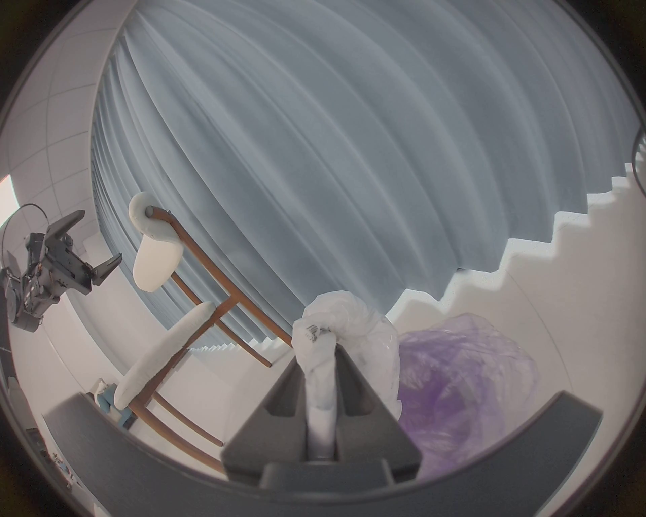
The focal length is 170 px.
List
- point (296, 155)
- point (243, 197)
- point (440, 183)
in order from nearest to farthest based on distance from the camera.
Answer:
point (440, 183), point (296, 155), point (243, 197)

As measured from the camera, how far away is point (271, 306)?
2.347 ft

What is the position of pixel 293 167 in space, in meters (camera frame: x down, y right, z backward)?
(-0.251, -0.078, -0.439)

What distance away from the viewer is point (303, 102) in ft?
1.10

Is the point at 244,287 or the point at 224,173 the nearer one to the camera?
the point at 224,173

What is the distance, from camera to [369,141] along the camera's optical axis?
1.129ft

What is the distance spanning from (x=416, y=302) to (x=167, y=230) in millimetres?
761

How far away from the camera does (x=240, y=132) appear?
39.2 centimetres

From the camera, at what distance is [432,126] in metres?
0.27

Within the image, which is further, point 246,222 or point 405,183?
point 246,222

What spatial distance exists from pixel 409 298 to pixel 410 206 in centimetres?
31.3

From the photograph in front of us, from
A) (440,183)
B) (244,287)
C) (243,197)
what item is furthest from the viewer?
(244,287)

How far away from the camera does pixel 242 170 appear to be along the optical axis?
1.685 feet

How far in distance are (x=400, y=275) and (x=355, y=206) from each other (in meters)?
0.27

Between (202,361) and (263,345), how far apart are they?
1.09 metres

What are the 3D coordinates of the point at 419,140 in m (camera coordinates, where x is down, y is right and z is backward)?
(-0.268, 0.220, -0.317)

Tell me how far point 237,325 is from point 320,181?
3.176ft

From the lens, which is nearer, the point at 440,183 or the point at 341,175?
the point at 440,183

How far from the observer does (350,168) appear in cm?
41.1

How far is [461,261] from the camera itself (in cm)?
44.9

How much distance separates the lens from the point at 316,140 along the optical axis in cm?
41.6

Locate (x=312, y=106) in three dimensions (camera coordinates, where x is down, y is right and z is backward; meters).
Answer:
(-0.356, -0.023, -0.327)

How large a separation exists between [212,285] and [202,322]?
21.82 inches
